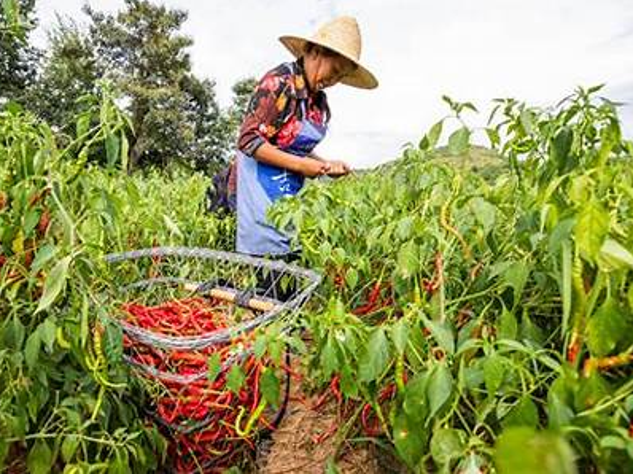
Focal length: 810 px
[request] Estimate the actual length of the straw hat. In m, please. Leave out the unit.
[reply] 0.35
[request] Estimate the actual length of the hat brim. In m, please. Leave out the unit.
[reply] 0.40
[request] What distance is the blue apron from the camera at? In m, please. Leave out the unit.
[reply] 2.86
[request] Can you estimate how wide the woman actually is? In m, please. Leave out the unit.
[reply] 0.40
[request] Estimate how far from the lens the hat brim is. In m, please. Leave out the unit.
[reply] 2.99
